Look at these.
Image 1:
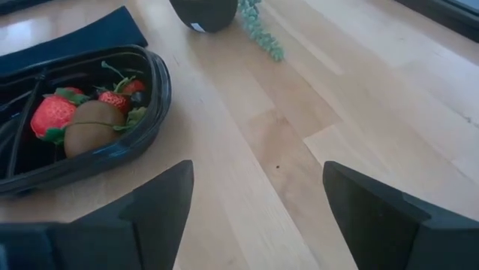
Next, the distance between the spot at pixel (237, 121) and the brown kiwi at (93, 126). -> 5.4 in.
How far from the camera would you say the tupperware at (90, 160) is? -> 7.8 in.
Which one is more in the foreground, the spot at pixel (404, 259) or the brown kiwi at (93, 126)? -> The spot at pixel (404, 259).
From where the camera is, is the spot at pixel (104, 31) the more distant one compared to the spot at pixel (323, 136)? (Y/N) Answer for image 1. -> Y.
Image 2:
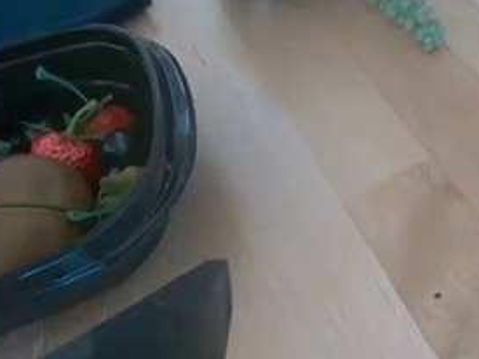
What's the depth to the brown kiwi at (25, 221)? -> 9.7 in.
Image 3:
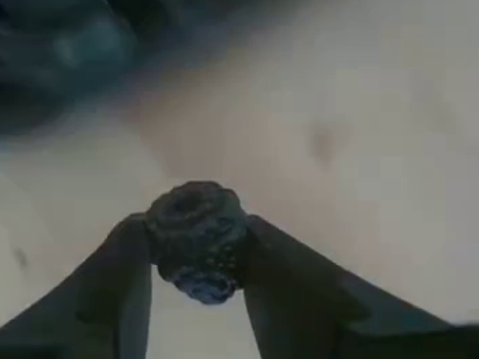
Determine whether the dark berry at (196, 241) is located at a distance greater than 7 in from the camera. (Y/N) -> N.
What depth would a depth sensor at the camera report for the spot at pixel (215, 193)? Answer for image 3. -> 3.9 in.
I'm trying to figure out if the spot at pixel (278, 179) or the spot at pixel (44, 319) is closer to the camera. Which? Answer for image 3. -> The spot at pixel (44, 319).
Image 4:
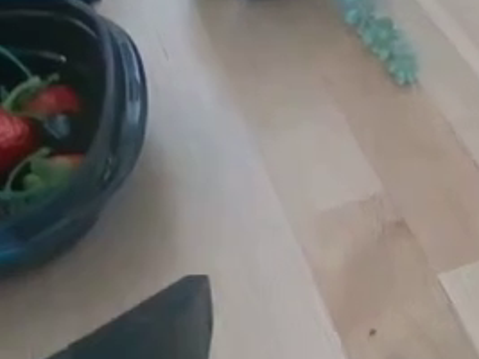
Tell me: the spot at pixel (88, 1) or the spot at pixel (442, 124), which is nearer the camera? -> The spot at pixel (442, 124).
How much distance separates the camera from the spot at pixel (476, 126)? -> 11.0 in.
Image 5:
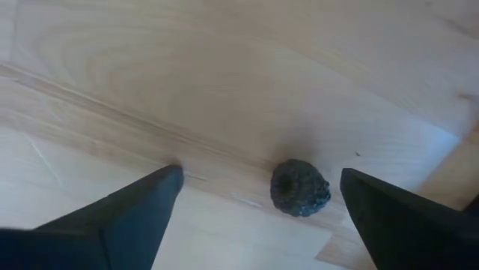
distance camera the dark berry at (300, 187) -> 4.0 in.
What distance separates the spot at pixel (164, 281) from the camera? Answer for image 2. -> 10.1 in.
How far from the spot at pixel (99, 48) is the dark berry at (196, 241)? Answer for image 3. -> 3.5 in.
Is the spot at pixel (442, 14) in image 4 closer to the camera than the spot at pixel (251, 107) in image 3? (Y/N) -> N.
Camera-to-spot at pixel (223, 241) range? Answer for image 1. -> 7.5 in.
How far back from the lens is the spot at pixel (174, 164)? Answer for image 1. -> 9.3 in.
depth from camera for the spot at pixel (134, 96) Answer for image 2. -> 12.0 in.
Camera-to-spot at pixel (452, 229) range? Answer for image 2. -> 8.9 in.
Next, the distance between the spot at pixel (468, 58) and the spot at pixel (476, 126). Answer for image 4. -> 2.1 in.
